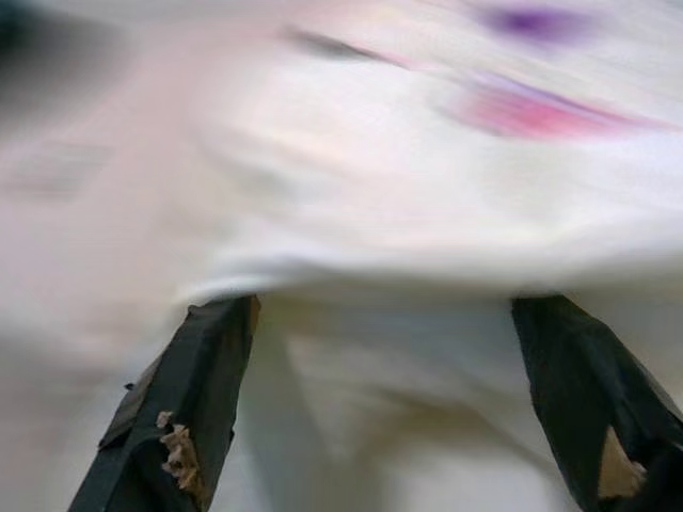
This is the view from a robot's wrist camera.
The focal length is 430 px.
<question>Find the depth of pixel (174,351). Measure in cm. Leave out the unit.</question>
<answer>8</answer>
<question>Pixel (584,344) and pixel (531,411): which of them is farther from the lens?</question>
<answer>pixel (531,411)</answer>
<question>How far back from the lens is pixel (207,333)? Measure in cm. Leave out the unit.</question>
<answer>8</answer>
